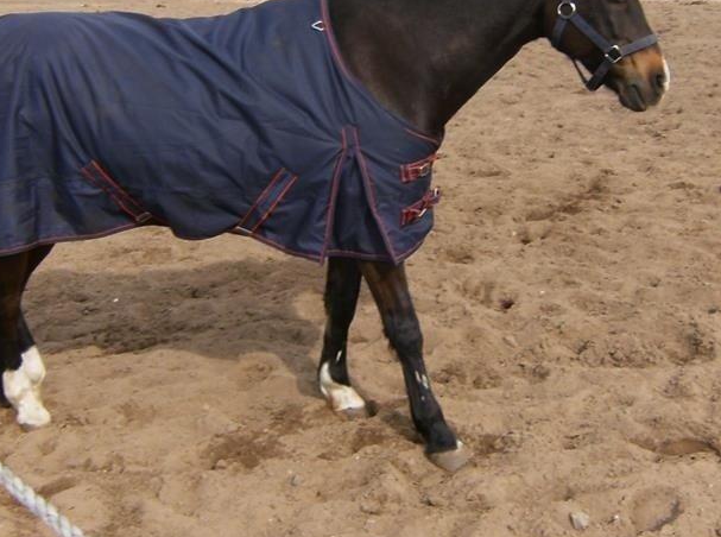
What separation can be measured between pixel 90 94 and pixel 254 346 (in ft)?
4.76

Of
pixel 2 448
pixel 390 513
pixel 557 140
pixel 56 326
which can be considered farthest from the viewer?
pixel 557 140

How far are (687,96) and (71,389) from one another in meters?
5.83

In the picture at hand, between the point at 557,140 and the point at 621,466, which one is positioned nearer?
the point at 621,466

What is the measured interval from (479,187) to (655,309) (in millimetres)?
2154

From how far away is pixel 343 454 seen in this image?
11.5ft

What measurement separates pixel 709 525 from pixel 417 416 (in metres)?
1.06

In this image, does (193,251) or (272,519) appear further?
(193,251)

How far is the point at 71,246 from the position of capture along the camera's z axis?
228 inches

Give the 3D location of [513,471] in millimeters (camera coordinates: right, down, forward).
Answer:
(501, 660, 3211)

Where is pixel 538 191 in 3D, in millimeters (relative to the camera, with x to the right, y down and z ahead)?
(1119, -481, 6111)

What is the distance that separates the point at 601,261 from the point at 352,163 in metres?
2.19

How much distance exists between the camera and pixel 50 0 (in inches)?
894

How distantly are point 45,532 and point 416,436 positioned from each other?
1.29m

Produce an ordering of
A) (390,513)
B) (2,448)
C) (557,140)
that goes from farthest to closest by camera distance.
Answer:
(557,140), (2,448), (390,513)

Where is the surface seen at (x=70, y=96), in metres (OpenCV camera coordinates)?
(-0.99, -0.58, 3.36)

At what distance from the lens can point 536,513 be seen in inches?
116

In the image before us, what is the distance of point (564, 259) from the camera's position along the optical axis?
504cm

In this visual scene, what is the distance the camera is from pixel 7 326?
12.6 feet

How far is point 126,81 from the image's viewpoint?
3.39 metres

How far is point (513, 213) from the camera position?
19.0ft

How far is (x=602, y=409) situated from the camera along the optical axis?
3.57 m

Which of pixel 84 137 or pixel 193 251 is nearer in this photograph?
pixel 84 137
